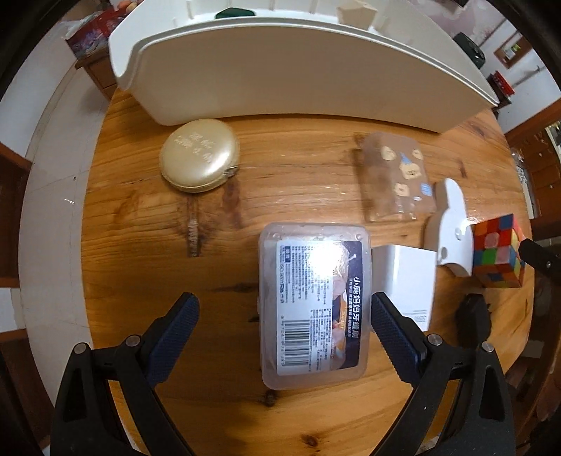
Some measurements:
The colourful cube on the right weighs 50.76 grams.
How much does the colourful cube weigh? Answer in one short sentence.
The colourful cube weighs 50.76 grams.
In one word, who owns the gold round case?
Unknown
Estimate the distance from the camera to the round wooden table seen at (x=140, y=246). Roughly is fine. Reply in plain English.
As far as I can tell, the round wooden table seen at (x=140, y=246) is 5 inches from the camera.
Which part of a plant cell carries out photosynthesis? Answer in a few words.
The chloroplast
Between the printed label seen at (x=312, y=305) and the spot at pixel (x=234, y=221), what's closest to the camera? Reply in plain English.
Of the printed label seen at (x=312, y=305) and the spot at pixel (x=234, y=221), the camera is closer to the printed label seen at (x=312, y=305).
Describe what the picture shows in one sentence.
A black two-fingered gripper reaches over a wooden table holding a labelled clear plastic container, a gold round case, a colourful cube and other small items, with a large pale bin at the far edge.
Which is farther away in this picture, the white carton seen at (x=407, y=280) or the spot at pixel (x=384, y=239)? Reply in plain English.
Given the white carton seen at (x=407, y=280) and the spot at pixel (x=384, y=239), the farther one from the lens is the spot at pixel (x=384, y=239).
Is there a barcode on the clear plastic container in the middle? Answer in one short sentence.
Yes, its label has a barcode.
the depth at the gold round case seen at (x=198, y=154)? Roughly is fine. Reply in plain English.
The gold round case seen at (x=198, y=154) lies at roughly 5 inches from the camera.
